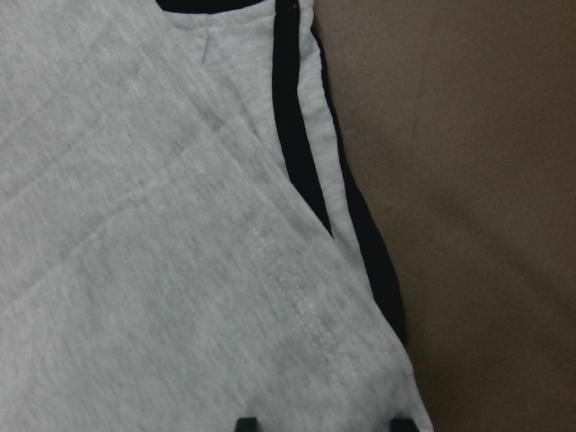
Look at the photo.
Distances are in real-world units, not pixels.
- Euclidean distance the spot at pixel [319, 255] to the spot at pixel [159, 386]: 7.9 centimetres
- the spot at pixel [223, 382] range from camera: 15.5 centimetres
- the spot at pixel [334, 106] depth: 17.1 centimetres
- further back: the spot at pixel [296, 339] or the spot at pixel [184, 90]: the spot at pixel [184, 90]
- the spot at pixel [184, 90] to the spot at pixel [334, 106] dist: 6.6 centimetres
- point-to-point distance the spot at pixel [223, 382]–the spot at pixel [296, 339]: 3.2 centimetres
